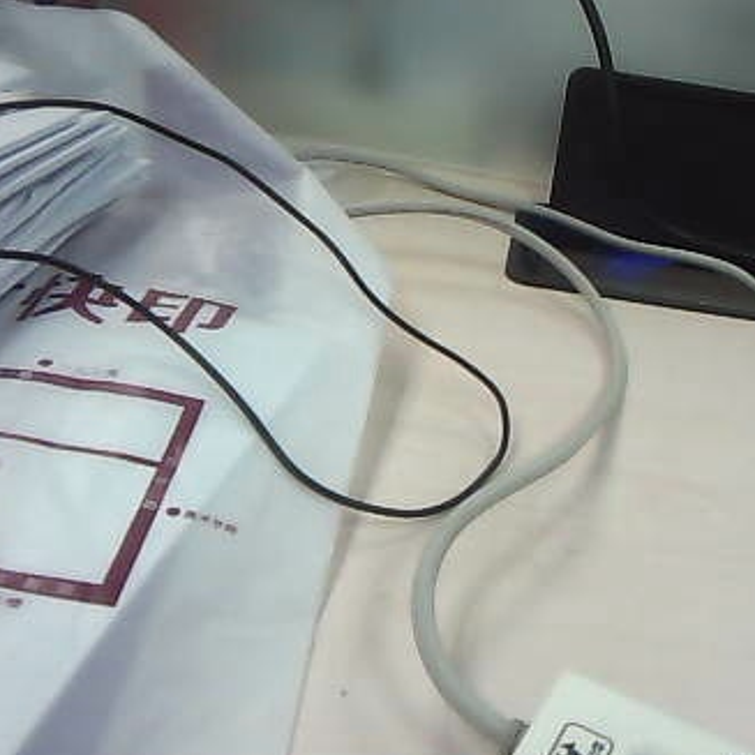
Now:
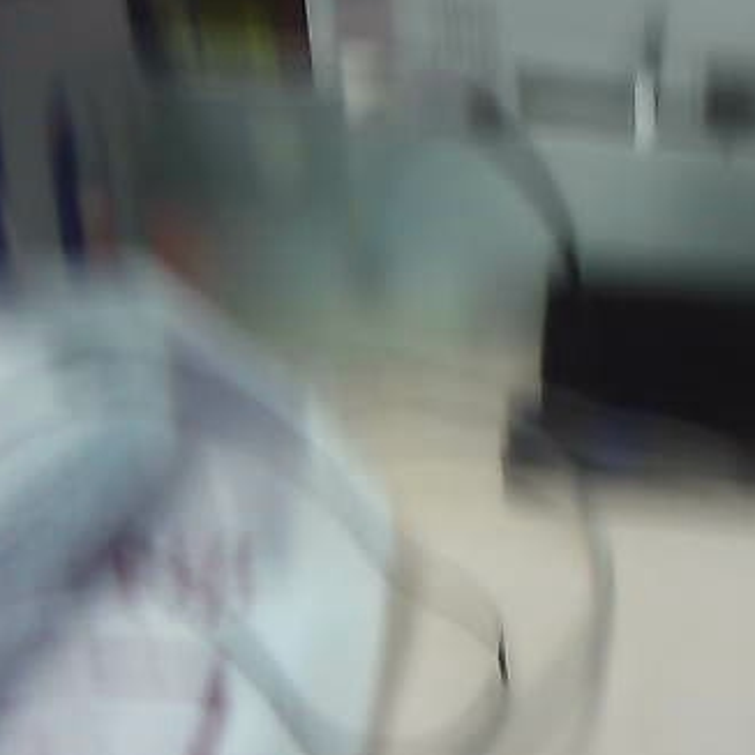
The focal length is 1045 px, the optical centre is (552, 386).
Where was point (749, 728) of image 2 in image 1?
out of view
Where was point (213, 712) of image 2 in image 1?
[183, 444]
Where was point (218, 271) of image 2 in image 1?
[206, 55]
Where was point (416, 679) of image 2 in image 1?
[409, 450]
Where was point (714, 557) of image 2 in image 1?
[734, 368]
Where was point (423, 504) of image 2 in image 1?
[421, 295]
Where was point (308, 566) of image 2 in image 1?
[295, 323]
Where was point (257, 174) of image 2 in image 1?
out of view
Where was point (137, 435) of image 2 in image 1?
[109, 171]
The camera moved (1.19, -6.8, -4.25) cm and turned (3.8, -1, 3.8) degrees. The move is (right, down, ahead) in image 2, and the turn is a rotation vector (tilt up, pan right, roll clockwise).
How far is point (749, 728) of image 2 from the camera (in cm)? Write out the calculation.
Match in image 1: out of view, so can't triangulate
Depth ≈ 42.4 cm
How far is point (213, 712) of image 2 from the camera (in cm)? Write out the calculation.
Match in image 1: (183, 444)
Lens distortion: small
Without the rotation = (183, 444) rotated by (-3.8, 1, -3.8) degrees = (208, 537)
Shift in y = 537 - 712 = -175 px
Pixels from centre = 537 - 386 = 151 px
Depth = (focal length × move down - pixels from centre × move ahead) / shift = (1045 × (-6.8) - 151 × (-4.25)) / (-175) = (-7106 - (-641.75)) / (-175) = -6464.25 / (-175) = 36.9 cm
